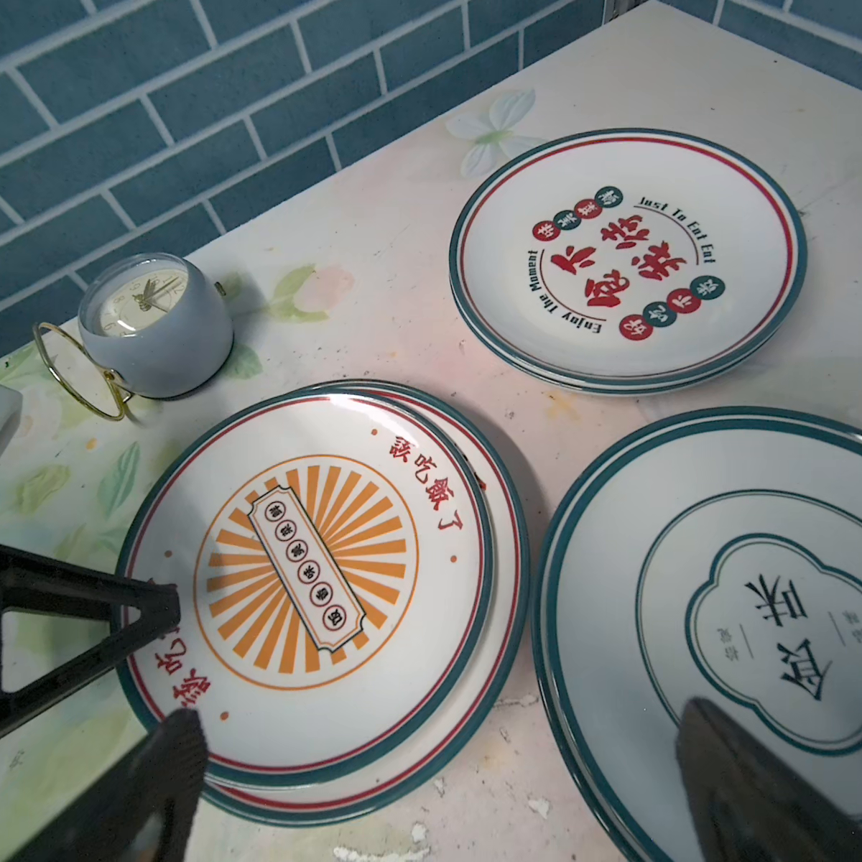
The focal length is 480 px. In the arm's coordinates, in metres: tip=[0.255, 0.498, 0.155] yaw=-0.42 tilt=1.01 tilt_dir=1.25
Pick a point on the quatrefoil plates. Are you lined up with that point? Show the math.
Quatrefoil plates: at (814, 620)
Spot straight below the gripper: (479, 746)
Gap right in the image ≈ 0.141 m
Gap up in the image ≈ 0.040 m
Image right, in the arm's axes = (cos(yaw), sin(yaw)) = (cos(-0.42), sin(-0.42)) = (0.913, -0.408)
Image up, in the arm's axes = (-sin(yaw), cos(yaw)) = (0.408, 0.913)
Move = gap right × image right + gap up × image up = 0.141 × (0.913, -0.408) + 0.040 × (0.408, 0.913) = (0.145, -0.021) m
New position = tip + move = (0.255, 0.498) + (0.145, -0.021) = (0.400, 0.477) m
Length of the move = √(0.145² + (-0.021)²) = 0.147 m
Lined up (within 0.02 m)? 0.147 ≥ 0.02, so no
